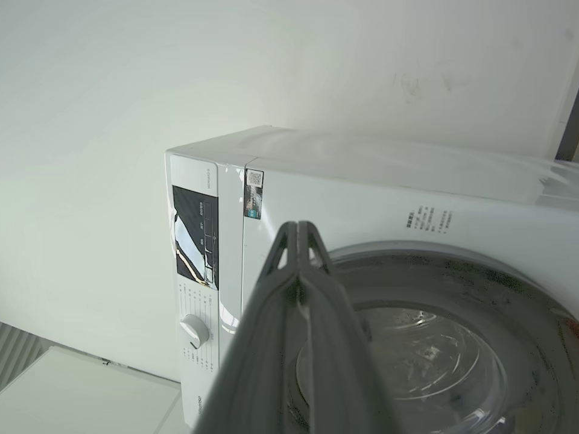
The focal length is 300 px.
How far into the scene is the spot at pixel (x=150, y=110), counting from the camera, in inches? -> 40.2 inches
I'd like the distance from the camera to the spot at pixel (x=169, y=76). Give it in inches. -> 39.7 inches
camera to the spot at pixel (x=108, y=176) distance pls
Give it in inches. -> 43.2 inches
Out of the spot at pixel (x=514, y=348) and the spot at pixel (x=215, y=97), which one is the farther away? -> The spot at pixel (x=215, y=97)
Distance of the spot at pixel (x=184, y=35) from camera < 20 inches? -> No
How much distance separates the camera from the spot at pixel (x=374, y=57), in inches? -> 32.6 inches
